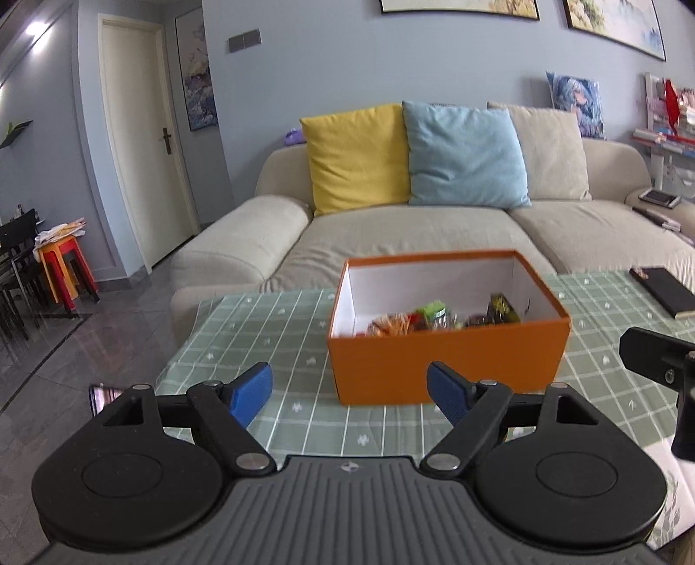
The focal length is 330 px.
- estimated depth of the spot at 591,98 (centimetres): 101.7
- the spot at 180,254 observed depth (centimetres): 83.2
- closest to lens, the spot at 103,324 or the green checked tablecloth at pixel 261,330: green checked tablecloth at pixel 261,330
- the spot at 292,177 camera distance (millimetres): 1293
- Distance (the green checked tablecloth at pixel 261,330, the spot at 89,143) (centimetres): 201.1
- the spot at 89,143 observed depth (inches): 56.2
